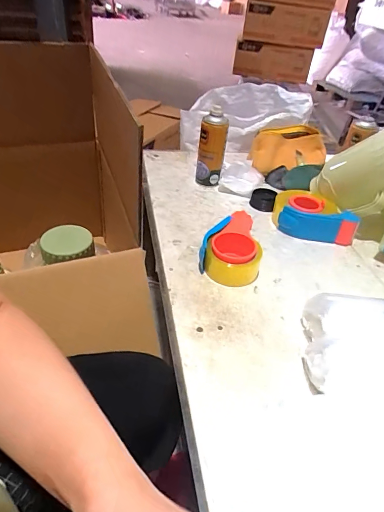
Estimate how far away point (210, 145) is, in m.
0.855
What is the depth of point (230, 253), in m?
0.646
